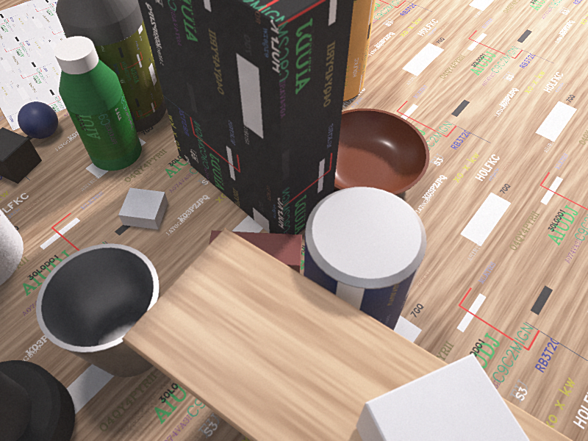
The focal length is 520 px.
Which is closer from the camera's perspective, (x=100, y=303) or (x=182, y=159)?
(x=100, y=303)

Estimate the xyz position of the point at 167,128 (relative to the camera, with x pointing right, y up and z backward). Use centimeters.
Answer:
(-12.7, 9.2, -51.4)

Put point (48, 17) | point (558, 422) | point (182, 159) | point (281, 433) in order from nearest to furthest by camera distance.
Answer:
point (281, 433) → point (558, 422) → point (182, 159) → point (48, 17)

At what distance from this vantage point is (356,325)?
0.944 feet

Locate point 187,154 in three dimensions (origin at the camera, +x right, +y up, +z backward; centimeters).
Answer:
(-9.8, 6.0, -47.4)

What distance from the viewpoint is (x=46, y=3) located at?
637mm

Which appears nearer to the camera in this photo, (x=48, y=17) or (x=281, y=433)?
(x=281, y=433)

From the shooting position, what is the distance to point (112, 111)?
432 mm

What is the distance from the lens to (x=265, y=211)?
0.418 meters

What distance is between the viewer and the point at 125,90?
468 mm

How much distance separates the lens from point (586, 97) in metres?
0.542

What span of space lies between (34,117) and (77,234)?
0.415 ft

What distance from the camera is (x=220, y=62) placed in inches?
12.89

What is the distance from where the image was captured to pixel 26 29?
1.990ft

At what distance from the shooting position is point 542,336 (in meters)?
0.390

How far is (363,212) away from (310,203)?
0.106 meters

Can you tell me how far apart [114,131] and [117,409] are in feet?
0.754

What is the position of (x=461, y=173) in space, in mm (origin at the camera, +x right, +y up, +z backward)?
(157, 44, -482)

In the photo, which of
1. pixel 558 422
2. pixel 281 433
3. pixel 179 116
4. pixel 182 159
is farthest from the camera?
pixel 182 159

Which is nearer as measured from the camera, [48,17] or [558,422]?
[558,422]

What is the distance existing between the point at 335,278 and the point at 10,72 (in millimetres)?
468

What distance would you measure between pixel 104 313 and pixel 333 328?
189 mm

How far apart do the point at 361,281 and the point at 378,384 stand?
5.7cm
